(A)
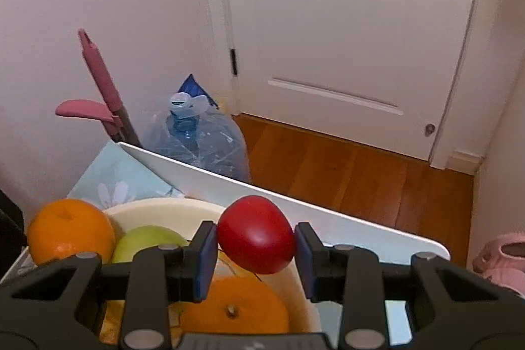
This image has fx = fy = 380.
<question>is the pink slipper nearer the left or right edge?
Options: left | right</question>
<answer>right</answer>
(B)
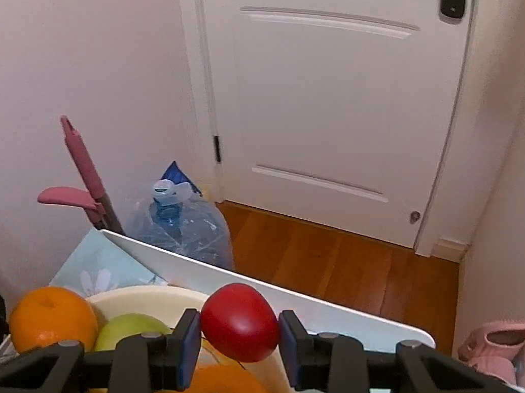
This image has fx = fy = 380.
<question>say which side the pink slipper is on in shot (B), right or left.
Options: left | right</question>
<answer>right</answer>
